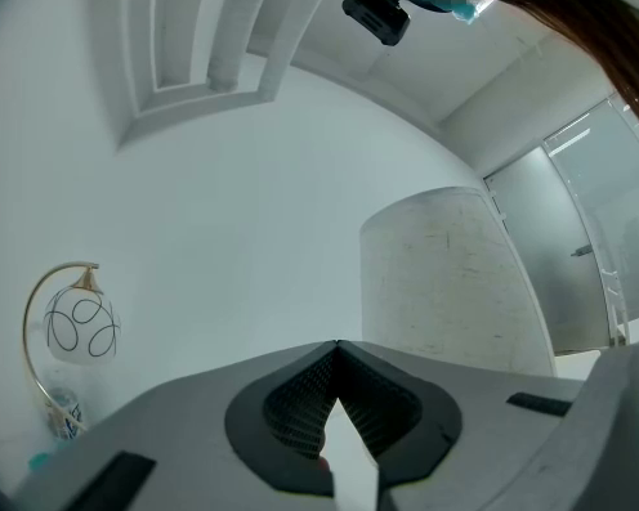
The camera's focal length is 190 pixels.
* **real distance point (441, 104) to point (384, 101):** 1.14 m
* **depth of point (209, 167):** 0.56 m
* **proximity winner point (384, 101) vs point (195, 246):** Point (195, 246)
